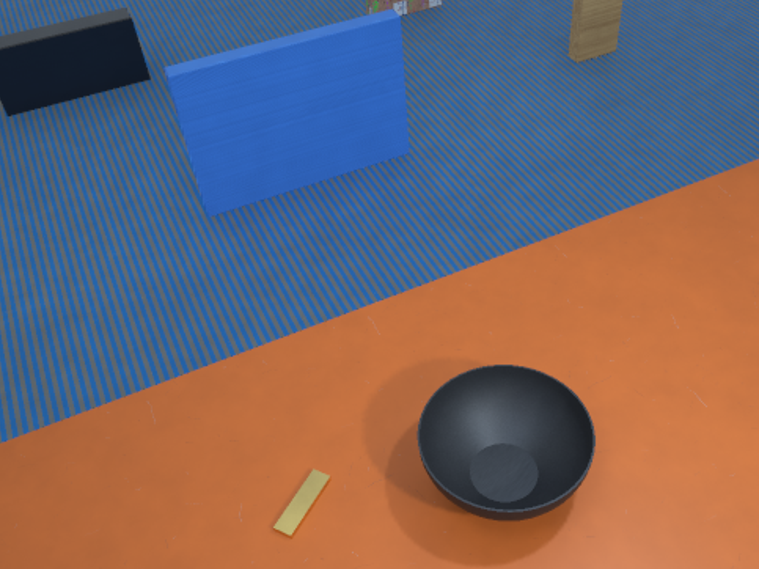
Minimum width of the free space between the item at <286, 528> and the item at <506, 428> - 108 mm
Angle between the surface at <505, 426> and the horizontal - 38 deg
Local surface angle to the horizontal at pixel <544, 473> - 33 deg
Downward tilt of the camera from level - 44 deg
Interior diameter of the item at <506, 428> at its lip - 170 mm
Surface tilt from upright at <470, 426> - 49 deg
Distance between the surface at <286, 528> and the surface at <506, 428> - 250 mm
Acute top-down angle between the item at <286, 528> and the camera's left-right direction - 61 deg
